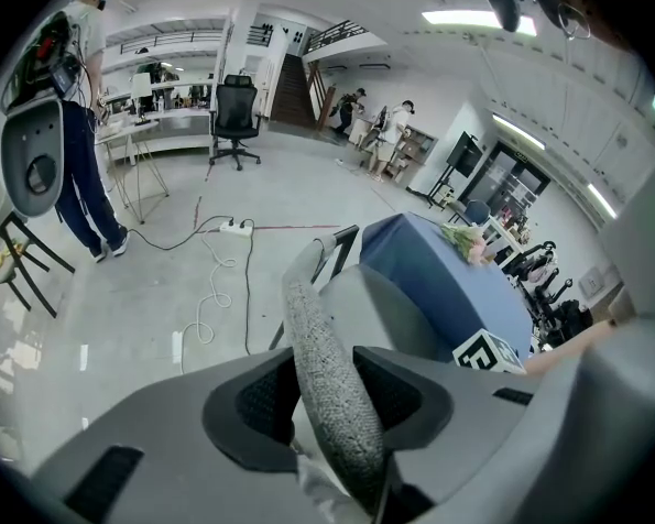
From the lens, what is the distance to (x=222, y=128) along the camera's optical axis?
1.465 meters

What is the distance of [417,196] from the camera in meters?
3.288

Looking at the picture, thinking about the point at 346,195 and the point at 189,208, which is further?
the point at 346,195

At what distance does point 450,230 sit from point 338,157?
3272 mm

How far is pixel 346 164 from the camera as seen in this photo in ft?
9.817

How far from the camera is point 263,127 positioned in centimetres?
252.9

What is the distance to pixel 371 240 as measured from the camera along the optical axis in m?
0.612

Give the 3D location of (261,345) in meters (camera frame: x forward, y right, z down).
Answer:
(0.700, -0.311, 0.390)

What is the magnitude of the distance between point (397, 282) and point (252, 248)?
0.900m

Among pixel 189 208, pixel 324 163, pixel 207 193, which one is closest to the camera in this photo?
pixel 189 208

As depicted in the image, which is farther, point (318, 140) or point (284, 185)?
point (318, 140)

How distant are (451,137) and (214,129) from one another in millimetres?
3991

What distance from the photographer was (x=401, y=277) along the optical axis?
20.93 inches

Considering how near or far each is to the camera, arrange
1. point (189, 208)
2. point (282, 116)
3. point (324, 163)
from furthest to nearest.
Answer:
point (282, 116) → point (324, 163) → point (189, 208)

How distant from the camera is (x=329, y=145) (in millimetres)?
2826

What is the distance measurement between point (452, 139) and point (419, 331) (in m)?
4.030

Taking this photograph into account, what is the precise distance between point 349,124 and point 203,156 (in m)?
4.442

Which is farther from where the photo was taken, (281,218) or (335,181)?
(335,181)

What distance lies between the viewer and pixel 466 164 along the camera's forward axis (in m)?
2.618

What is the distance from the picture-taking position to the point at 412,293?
51.1 centimetres

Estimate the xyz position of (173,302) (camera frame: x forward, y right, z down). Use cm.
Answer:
(66.2, -79.5, 20.1)

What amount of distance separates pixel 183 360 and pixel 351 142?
4991 mm

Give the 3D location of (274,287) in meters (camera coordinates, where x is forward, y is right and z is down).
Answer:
(0.914, -0.300, 0.147)
